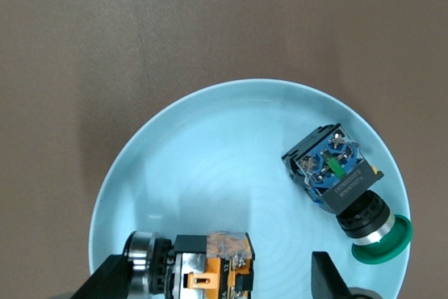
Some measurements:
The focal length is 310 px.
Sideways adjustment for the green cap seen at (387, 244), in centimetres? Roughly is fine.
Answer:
right: 9 centimetres
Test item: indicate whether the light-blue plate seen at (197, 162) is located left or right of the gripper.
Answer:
left
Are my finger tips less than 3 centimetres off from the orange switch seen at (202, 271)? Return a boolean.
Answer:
true
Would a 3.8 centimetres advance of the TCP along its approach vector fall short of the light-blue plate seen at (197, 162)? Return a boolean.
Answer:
false
